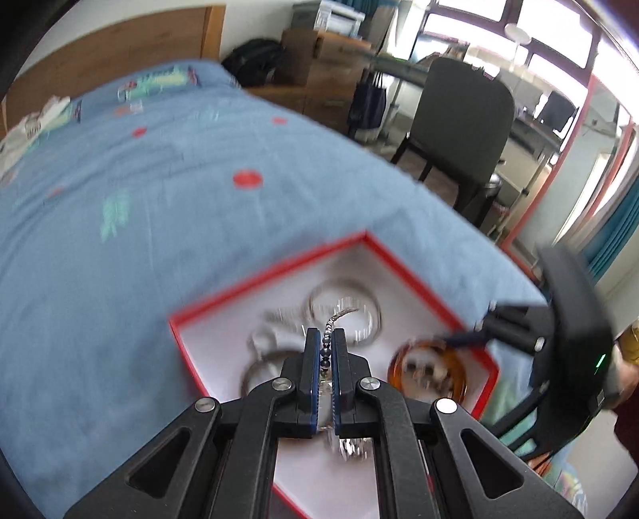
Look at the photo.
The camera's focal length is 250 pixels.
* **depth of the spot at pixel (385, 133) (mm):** 1592
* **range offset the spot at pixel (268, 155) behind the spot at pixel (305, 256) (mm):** 175
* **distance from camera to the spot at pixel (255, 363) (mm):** 175
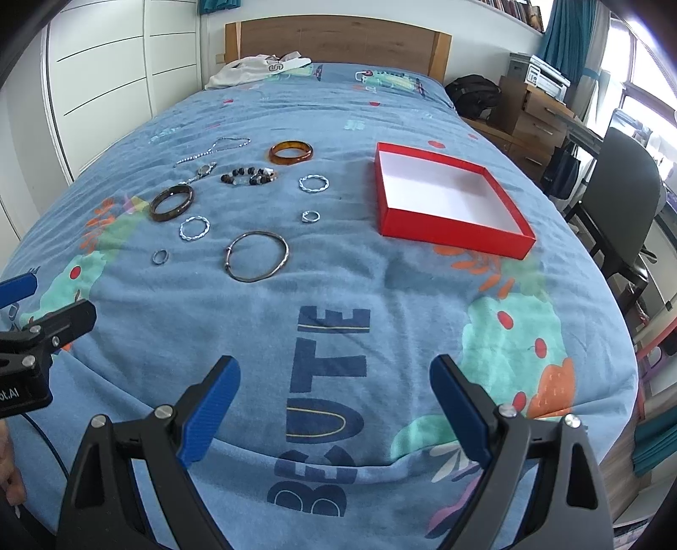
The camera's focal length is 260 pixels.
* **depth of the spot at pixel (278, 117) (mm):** 557
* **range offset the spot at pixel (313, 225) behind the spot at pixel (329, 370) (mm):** 92
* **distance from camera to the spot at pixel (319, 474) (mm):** 156
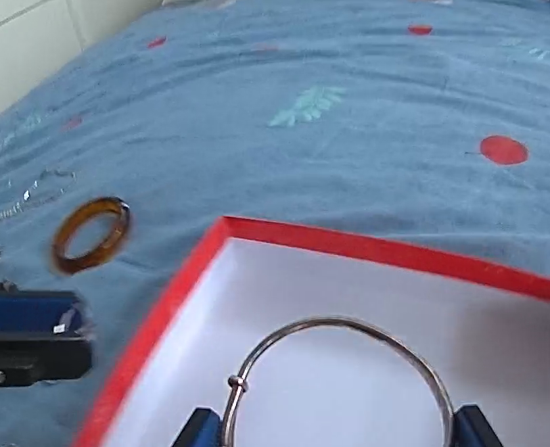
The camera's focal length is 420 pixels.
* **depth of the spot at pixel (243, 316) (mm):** 236
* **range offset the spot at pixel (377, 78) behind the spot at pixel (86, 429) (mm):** 304
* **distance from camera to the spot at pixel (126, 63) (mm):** 729
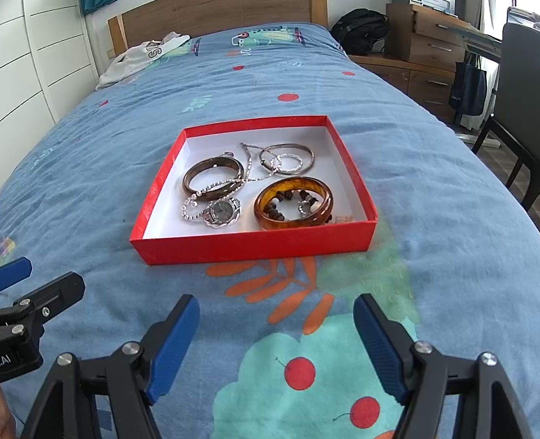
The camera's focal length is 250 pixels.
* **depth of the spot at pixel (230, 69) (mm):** 716
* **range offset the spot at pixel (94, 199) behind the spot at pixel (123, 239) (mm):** 62
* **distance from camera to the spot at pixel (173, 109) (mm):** 501
